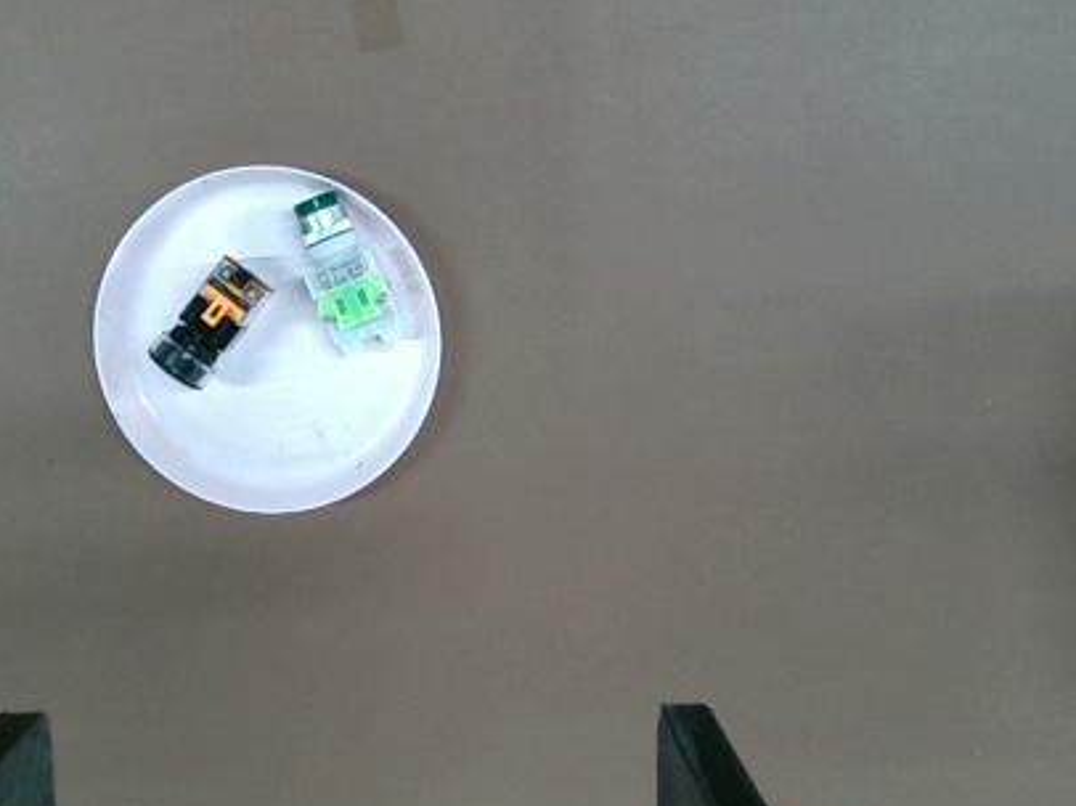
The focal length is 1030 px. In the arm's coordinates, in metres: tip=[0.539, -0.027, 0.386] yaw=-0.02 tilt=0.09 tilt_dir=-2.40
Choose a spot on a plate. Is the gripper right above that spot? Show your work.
Plate: pixel (292, 425)
Going straight down, the gripper lands at: (455, 349)
Offset right in the image ≈ -0.089 m
Offset up in the image ≈ -0.042 m
Image right, in the arm's axes = (cos(yaw), sin(yaw)) = (cos(-0.02), sin(-0.02)) = (1.000, -0.020)
Image up, in the arm's axes = (-sin(yaw), cos(yaw)) = (0.020, 1.000)
Move = offset right × image right + offset up × image up = -0.089 × (1.000, -0.020) + (-0.042) × (0.020, 1.000) = (-0.090, -0.040) m
Goal = tip + move = (0.539, -0.027) + (-0.090, -0.040) = (0.449, -0.067) m
Length of the move = √((-0.090)² + (-0.040)²) = 0.098 m
Lined up (within 0.02 m)? 0.098 ≥ 0.02, so no
